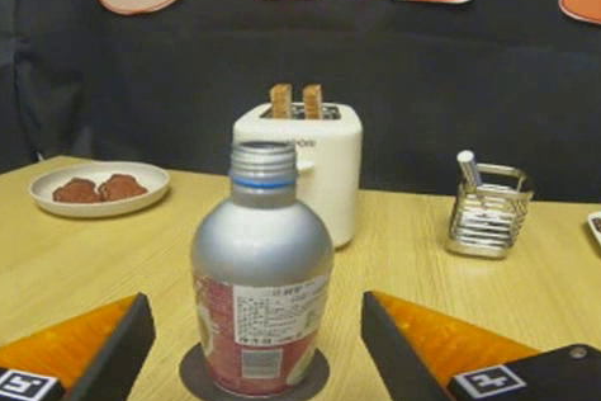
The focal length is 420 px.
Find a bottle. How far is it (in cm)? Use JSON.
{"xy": [263, 276], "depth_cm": 18.0}
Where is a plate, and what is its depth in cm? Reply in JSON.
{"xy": [98, 188], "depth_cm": 58.6}
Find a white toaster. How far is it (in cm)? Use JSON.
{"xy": [315, 161], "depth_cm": 40.2}
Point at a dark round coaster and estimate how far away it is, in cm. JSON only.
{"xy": [198, 385], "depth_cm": 24.1}
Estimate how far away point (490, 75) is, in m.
0.589
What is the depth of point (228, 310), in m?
0.191
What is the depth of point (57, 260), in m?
0.407
